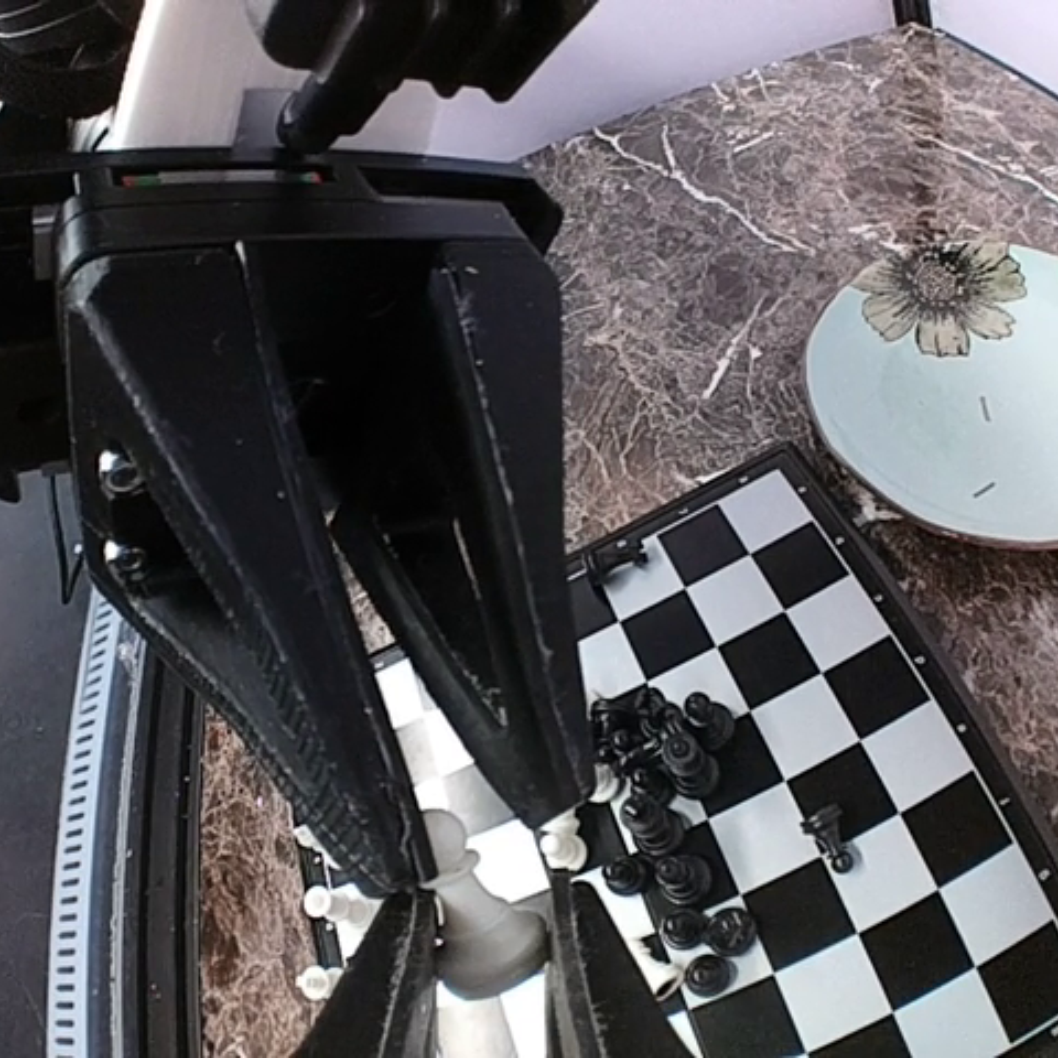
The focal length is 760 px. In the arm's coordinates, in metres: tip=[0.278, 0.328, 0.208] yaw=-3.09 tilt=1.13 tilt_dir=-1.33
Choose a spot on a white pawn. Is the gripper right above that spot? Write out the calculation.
White pawn: at (492, 953)
Where the gripper would land: (491, 914)
Error right in the image ≈ 0.004 m
Error up in the image ≈ -0.006 m
Image right, in the arm's axes = (cos(yaw), sin(yaw)) = (cos(-3.09), sin(-3.09)) = (-0.999, -0.052)
Image up, in the arm's axes = (-sin(yaw), cos(yaw)) = (0.052, -0.999)
Move = error right · image right + error up · image up = 0.004 · (-0.999, -0.052) + (-0.006) · (0.052, -0.999) = (-0.004, 0.006) m
New position = tip + move = (0.278, 0.328) + (-0.004, 0.006) = (0.274, 0.334) m
Length of the move = √((-0.004)² + 0.006²) = 0.007 m
Lined up (within 0.02 m)? 0.007 < 0.02, so yes
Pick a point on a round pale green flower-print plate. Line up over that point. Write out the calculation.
Round pale green flower-print plate: at (997, 386)
Where the gripper would land: (491, 914)
Error right in the image ≈ 0.191 m
Error up in the image ≈ 0.224 m
Image right, in the arm's axes = (cos(yaw), sin(yaw)) = (cos(-3.09), sin(-3.09)) = (-0.999, -0.052)
Image up, in the arm's axes = (-sin(yaw), cos(yaw)) = (0.052, -0.999)
Move = error right · image right + error up · image up = 0.191 · (-0.999, -0.052) + 0.224 · (0.052, -0.999) = (-0.179, -0.234) m
New position = tip + move = (0.278, 0.328) + (-0.179, -0.234) = (0.099, 0.094) m
Length of the move = √((-0.179)² + (-0.234)²) = 0.295 m
Lined up before the move (within 0.02 m)? 0.295 ≥ 0.02, so no
